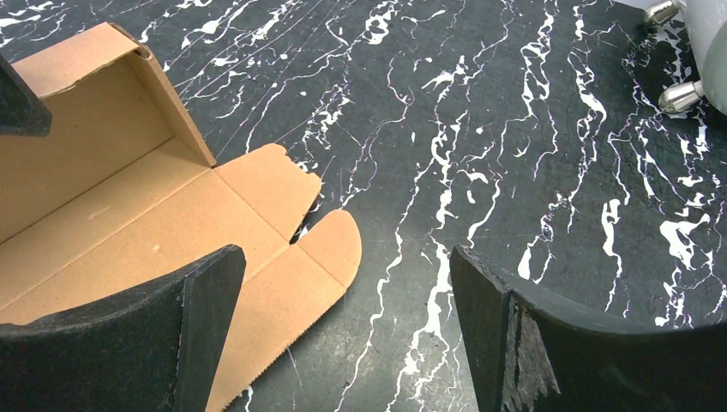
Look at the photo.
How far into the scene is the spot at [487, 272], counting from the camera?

Roughly 0.11 m.

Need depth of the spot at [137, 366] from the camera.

Roughly 0.08 m.

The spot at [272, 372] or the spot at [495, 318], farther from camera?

The spot at [272, 372].

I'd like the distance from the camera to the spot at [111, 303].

Roughly 0.09 m.

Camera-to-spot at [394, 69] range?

Roughly 0.34 m.

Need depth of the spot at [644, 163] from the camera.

Roughly 0.32 m.

